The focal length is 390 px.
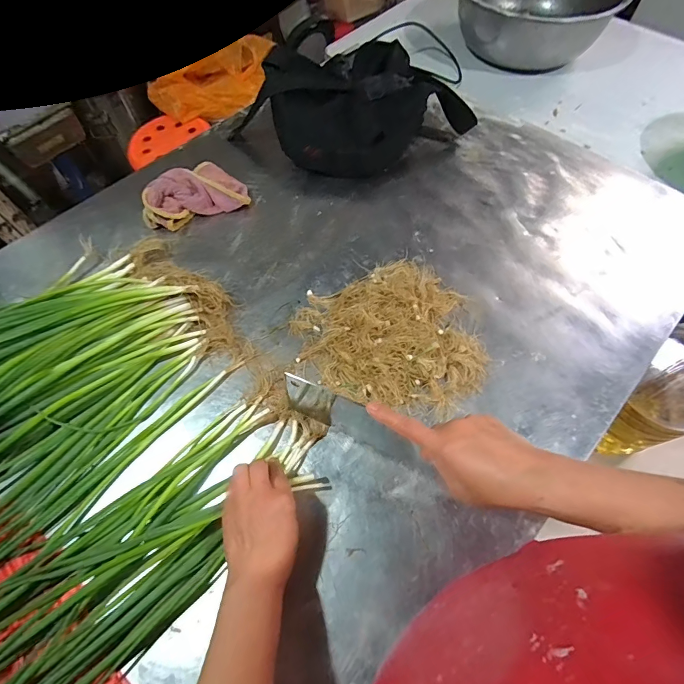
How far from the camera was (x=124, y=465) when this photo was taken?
1.410ft

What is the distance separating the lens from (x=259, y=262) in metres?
0.55

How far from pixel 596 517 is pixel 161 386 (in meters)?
0.44

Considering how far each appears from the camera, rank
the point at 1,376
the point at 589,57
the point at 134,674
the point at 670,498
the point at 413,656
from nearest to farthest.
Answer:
the point at 413,656 → the point at 670,498 → the point at 134,674 → the point at 1,376 → the point at 589,57

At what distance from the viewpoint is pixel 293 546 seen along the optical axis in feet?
1.11

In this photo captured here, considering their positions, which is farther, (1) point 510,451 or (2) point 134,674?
(2) point 134,674

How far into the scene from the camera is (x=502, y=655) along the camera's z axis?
0.597 feet

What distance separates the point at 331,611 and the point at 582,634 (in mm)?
261

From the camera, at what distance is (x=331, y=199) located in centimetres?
59.6

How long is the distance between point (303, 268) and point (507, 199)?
1.071 feet

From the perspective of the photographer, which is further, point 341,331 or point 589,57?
point 589,57

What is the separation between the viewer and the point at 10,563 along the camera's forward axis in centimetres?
37.7

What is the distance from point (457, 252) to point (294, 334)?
0.26 meters

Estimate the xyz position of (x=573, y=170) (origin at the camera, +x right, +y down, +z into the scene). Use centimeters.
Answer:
(36.2, -26.8, 61.0)

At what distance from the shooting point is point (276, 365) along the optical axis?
1.580 ft

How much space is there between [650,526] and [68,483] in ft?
1.71

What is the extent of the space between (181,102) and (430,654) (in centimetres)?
121.8

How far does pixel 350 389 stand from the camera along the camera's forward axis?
456 mm

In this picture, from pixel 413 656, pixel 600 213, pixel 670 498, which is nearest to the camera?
pixel 413 656

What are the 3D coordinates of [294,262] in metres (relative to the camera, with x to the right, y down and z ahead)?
(-0.066, -0.112, 0.549)

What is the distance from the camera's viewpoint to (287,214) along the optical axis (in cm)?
58.4

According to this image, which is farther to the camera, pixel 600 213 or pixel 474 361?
pixel 600 213

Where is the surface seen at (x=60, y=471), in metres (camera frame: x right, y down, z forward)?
(-0.306, 0.141, 0.423)
